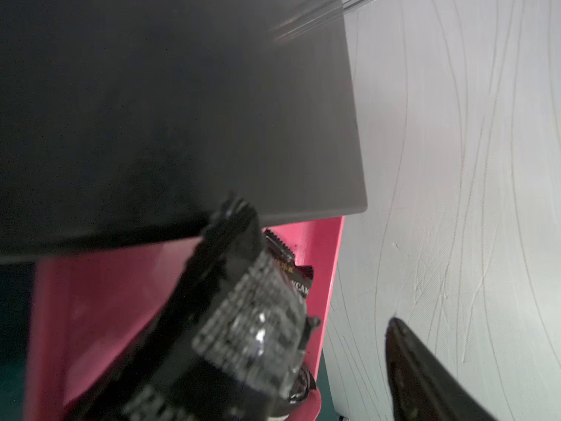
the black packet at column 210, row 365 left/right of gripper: left
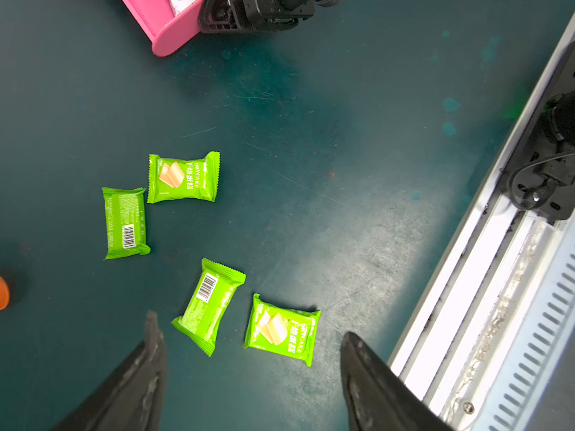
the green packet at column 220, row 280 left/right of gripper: left
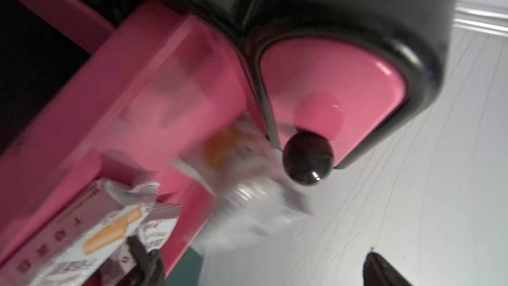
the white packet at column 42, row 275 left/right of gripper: left
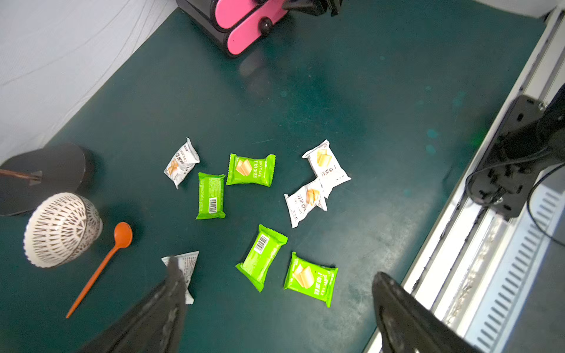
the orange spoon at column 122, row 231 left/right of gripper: left
